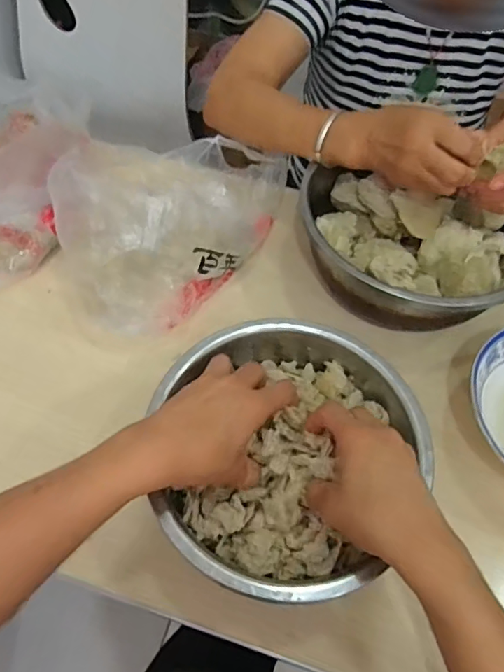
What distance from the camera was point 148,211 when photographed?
19.95 inches

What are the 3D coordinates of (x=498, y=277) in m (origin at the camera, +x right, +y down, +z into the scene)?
(0.258, -0.061, 0.537)

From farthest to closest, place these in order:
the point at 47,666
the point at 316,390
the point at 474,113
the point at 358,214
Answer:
the point at 47,666 → the point at 474,113 → the point at 358,214 → the point at 316,390

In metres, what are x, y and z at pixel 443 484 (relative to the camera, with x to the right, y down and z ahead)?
(0.195, 0.152, 0.523)

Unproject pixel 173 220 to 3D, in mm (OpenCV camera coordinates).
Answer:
(-79, -117, 522)

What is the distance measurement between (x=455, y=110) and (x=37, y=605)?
4.046 ft

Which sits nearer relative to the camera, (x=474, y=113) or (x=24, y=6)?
(x=474, y=113)

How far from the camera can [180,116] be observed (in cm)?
98.2

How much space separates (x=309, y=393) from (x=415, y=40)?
54.2 centimetres

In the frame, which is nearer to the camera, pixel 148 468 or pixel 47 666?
pixel 148 468

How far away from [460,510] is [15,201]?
571mm

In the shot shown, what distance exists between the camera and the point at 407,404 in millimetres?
431

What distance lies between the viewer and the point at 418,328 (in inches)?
21.64

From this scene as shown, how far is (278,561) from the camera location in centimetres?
39.3

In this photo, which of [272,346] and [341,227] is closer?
[272,346]

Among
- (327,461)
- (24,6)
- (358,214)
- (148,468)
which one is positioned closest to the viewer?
(148,468)

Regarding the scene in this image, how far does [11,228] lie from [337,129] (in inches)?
14.73

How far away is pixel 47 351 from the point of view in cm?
55.3

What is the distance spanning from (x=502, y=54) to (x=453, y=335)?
43.5 centimetres

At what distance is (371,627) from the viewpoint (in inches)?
17.12

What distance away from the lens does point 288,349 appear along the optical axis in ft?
1.66

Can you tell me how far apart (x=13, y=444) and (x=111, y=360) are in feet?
0.41

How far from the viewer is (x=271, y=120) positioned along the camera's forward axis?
1.960 feet
